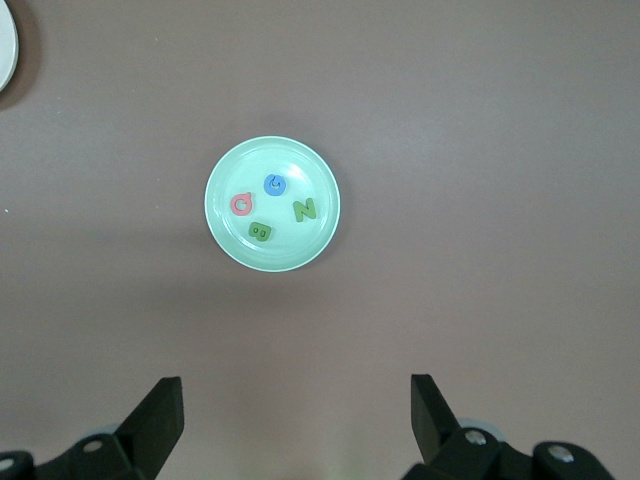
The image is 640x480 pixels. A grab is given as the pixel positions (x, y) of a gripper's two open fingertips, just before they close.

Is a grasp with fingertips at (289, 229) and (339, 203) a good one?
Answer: No

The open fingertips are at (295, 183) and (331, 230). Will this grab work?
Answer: No

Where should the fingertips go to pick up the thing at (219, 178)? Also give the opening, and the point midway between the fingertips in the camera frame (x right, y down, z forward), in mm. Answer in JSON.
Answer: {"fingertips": [[290, 200], [329, 245]], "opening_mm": 90, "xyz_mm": [-18, -28, 590]}

